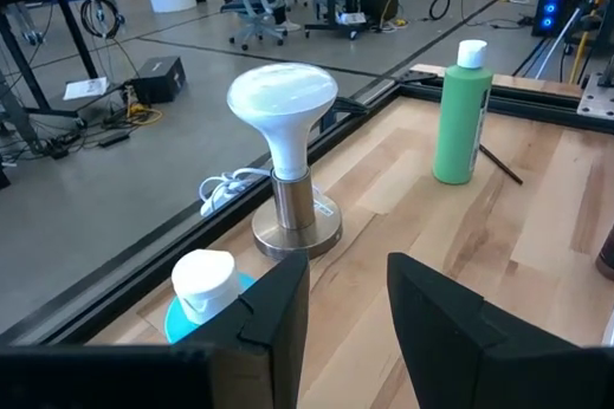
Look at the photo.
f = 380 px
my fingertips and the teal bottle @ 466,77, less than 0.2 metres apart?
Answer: No
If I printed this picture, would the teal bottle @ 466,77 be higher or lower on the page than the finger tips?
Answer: Higher
